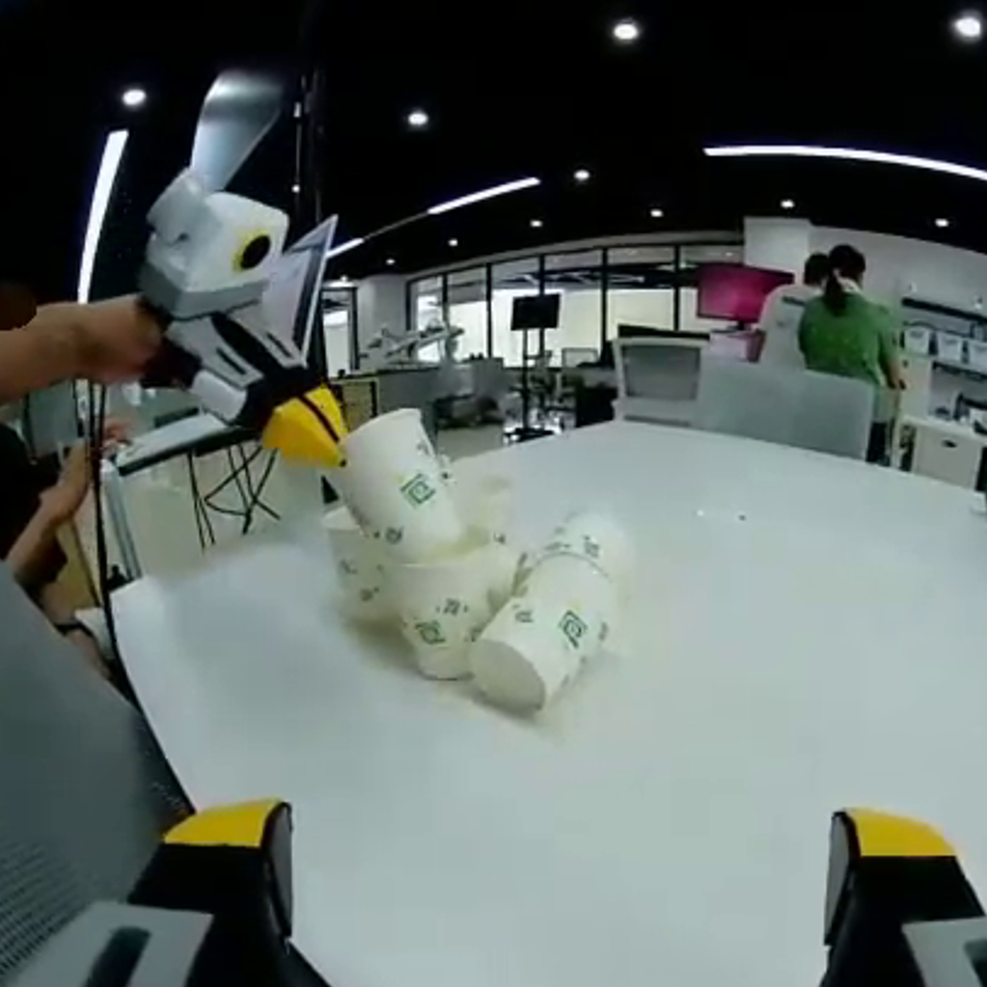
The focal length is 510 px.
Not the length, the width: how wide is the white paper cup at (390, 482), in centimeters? Best guess: 5.5cm.
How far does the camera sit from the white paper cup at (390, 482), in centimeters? About 26.7cm.
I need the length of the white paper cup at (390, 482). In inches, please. I make the white paper cup at (390, 482) about 3.2in.
